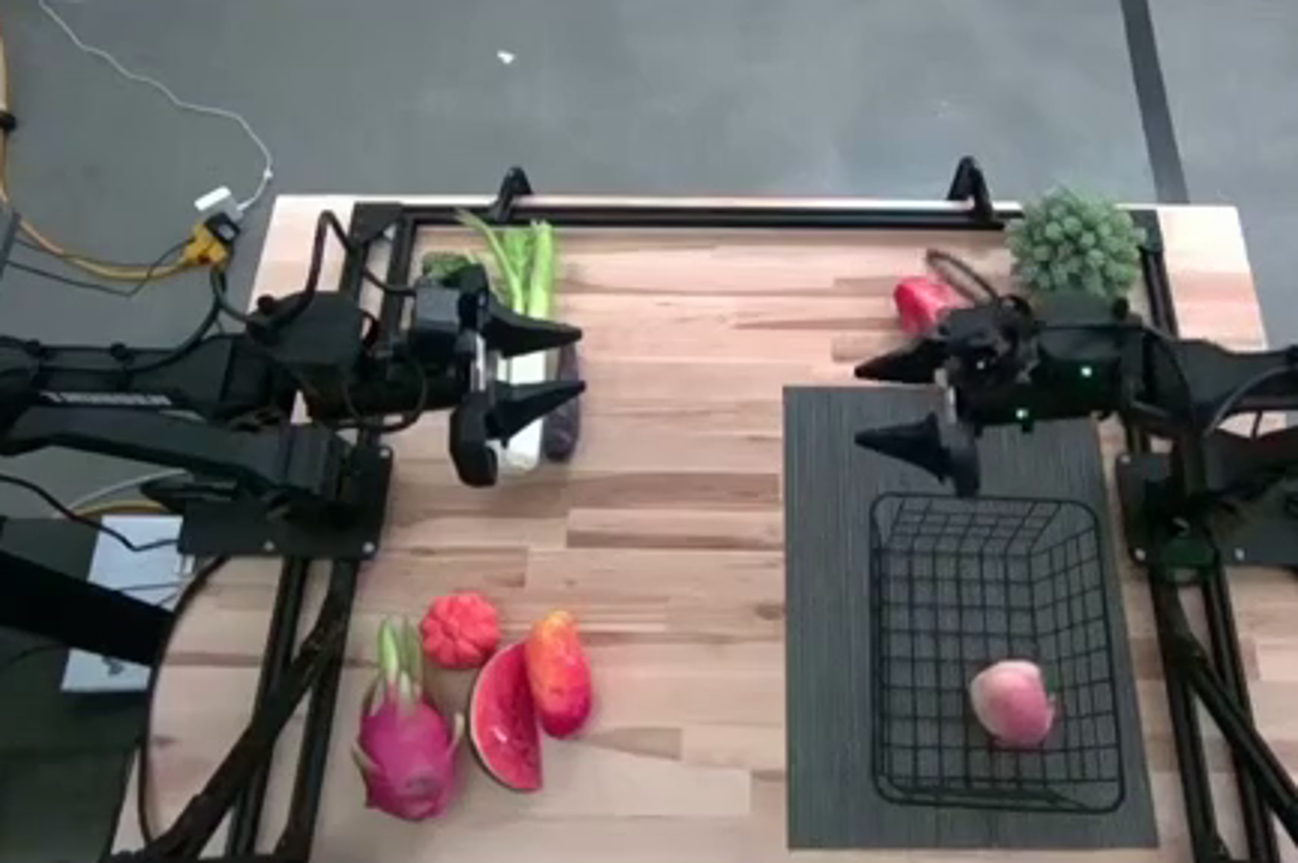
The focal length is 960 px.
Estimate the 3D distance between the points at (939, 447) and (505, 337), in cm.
36.4
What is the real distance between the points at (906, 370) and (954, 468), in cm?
14.1
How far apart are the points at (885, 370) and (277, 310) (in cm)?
49.5
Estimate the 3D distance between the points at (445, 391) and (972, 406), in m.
0.423
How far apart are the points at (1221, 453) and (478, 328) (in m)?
0.685
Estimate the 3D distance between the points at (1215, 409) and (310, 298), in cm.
68.2
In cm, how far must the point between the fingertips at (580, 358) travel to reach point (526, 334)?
5.1
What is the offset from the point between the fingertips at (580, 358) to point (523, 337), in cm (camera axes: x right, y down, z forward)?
-4.9, -1.7, 1.1
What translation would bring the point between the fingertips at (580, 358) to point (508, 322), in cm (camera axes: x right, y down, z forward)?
-5.8, -2.9, -0.3
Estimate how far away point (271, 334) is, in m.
0.660
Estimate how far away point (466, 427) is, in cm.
69.8
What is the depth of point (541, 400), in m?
0.750
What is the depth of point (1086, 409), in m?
0.776
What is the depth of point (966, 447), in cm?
73.1
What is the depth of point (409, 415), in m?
0.760
